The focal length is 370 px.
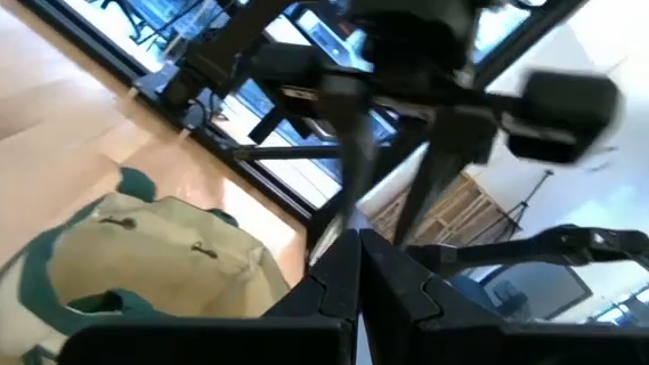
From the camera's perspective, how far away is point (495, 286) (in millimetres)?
2871

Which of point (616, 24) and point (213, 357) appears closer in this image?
point (213, 357)

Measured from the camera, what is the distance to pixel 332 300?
6.4cm

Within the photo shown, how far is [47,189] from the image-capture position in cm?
38.7

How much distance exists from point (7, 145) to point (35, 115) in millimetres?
72

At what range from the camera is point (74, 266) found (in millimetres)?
254

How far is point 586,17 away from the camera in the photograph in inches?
104.23

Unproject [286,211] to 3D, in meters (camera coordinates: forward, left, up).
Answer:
(0.758, 0.077, -0.060)

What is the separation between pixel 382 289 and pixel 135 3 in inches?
129.00

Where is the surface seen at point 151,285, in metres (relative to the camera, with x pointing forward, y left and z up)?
(0.285, 0.135, -0.080)

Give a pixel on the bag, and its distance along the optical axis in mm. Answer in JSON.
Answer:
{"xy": [124, 268], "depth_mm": 272}

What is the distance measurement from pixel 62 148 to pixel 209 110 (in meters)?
0.297

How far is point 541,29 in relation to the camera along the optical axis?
1.963 ft

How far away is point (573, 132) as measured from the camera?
0.579 feet

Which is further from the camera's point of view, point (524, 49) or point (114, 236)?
point (524, 49)

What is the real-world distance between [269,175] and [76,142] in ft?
1.168

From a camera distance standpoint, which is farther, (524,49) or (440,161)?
(524,49)

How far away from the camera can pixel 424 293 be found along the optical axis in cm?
6.7
